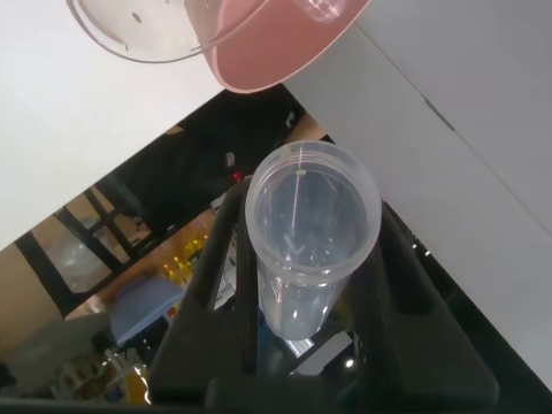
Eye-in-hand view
(1) The spot at pixel [400, 265] — depth? I need it in metres.
Solution: The spot at pixel [400, 265] sits about 0.090m away.
(2) Is the spot at pixel [4, 178] further away from the camera than the spot at pixel [50, 320]? True or false?
Solution: False.
(3) I want to know how far the spot at pixel [50, 346] is from the camera. I need it in metres.
Solution: 1.827m.
(4) Which one is farther, camera-wise: the spot at pixel [530, 71] or the spot at pixel [28, 319]?
Solution: I'd go with the spot at pixel [28, 319].
(5) How far away does the spot at pixel [109, 275] sit from the point where this was shot? I need it in metres.
Solution: It's about 0.880m away.
(6) Measure how far the spot at pixel [50, 320] and the spot at pixel [530, 71] are from each other. I need it in metres.
Solution: Just about 1.980m.
